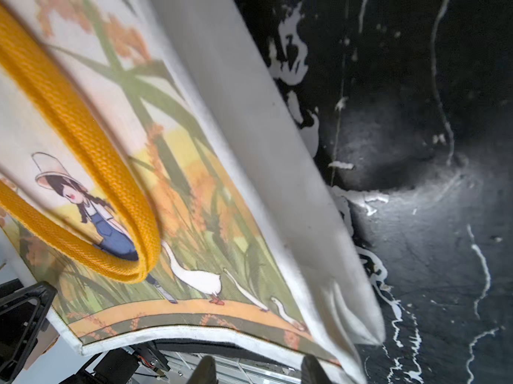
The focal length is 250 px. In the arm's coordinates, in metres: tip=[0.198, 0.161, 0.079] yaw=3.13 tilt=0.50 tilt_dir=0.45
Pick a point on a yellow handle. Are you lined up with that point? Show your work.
Yellow handle: pixel (1, 34)
Spot straight below the gripper: (295, 292)
Error right in the image ≈ -0.111 m
Error up in the image ≈ 0.094 m
Image right, in the arm's axes = (cos(yaw), sin(yaw)) = (cos(3.13), sin(3.13)) = (-1.000, 0.012)
Image up, in the arm's axes = (-sin(yaw), cos(yaw)) = (-0.012, -1.000)
Move = error right × image right + error up × image up = -0.111 × (-1.000, 0.012) + 0.094 × (-0.012, -1.000) = (0.110, -0.095) m
Target = tip + move = (0.198, 0.161) + (0.110, -0.095) = (0.308, 0.066) m
Distance to move = √(0.110² + (-0.095)²) = 0.145 m
Lined up (within 0.02 m)? 0.145 ≥ 0.02, so no
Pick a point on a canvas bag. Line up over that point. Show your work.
Canvas bag: pixel (283, 312)
Spot straight below the gripper: (295, 292)
Error right in the image ≈ -0.006 m
Error up in the image ≈ -0.026 m
Image right, in the arm's axes = (cos(yaw), sin(yaw)) = (cos(3.13), sin(3.13)) = (-1.000, 0.012)
Image up, in the arm's axes = (-sin(yaw), cos(yaw)) = (-0.012, -1.000)
Move = error right × image right + error up × image up = -0.006 × (-1.000, 0.012) + (-0.026) × (-0.012, -1.000) = (0.006, 0.026) m
Target = tip + move = (0.198, 0.161) + (0.006, 0.026) = (0.204, 0.187) m
Distance to move = √(0.006² + 0.026²) = 0.027 m
Already lined up (within 0.02 m)? 0.027 ≥ 0.02, so no
